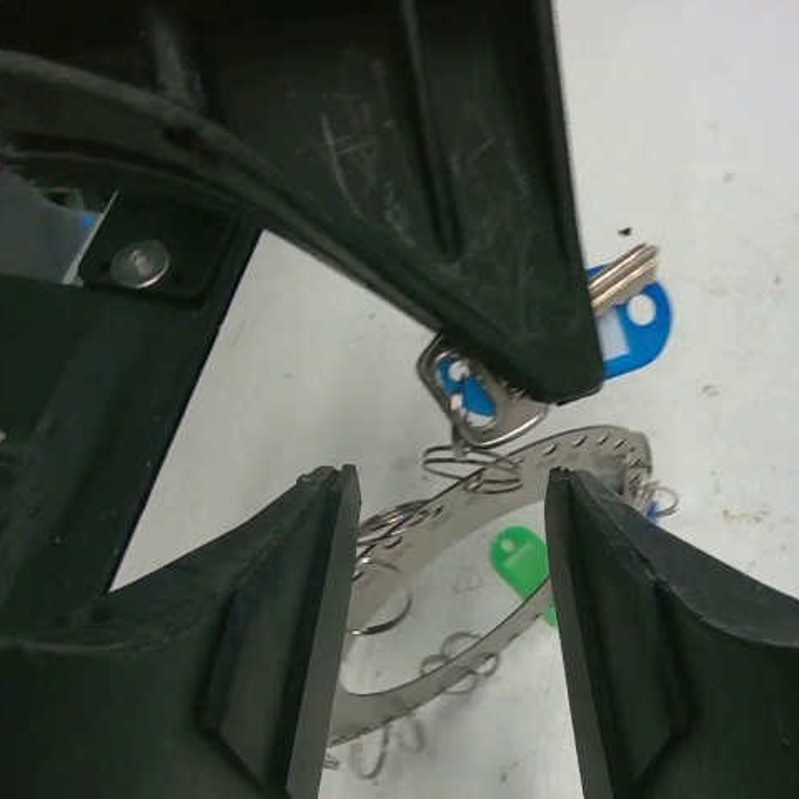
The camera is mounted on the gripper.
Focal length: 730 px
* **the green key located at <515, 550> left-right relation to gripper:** right
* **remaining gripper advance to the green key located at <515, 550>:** 64 mm
